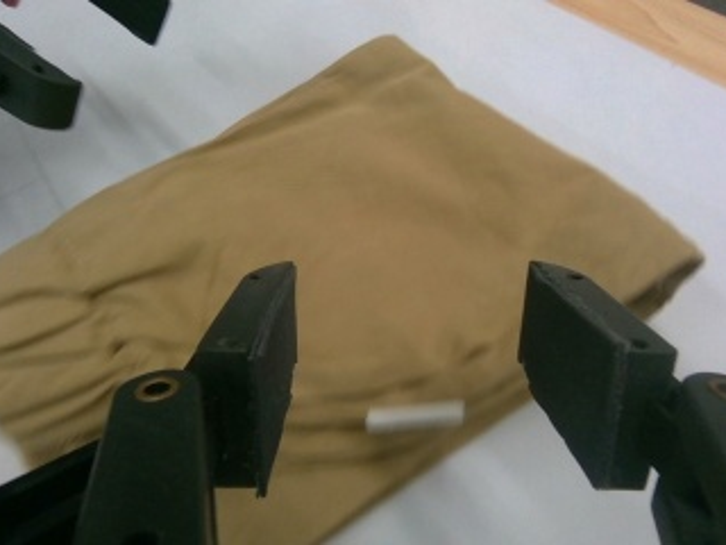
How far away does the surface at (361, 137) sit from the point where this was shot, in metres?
The depth is 0.225 metres.

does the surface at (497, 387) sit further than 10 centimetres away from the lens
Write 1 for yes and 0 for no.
1

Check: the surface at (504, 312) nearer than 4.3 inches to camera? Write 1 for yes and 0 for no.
0

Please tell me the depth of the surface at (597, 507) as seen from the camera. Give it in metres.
Around 0.146 metres.

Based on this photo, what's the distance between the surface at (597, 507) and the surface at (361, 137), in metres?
Close to 0.169 metres.

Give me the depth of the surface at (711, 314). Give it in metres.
0.186 metres, roughly.

